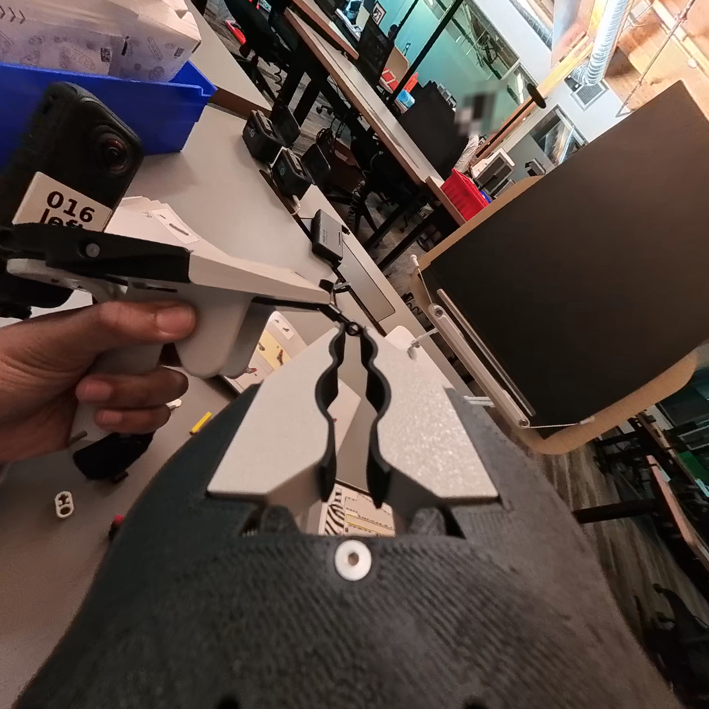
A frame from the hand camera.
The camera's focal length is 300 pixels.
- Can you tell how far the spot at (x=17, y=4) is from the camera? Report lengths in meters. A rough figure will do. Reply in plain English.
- The spot at (x=17, y=4) appears at a camera distance of 0.22 meters.
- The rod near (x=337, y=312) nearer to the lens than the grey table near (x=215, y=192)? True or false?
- True
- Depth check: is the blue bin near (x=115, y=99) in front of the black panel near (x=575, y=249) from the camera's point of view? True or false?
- True
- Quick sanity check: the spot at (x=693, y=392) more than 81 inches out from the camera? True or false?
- True
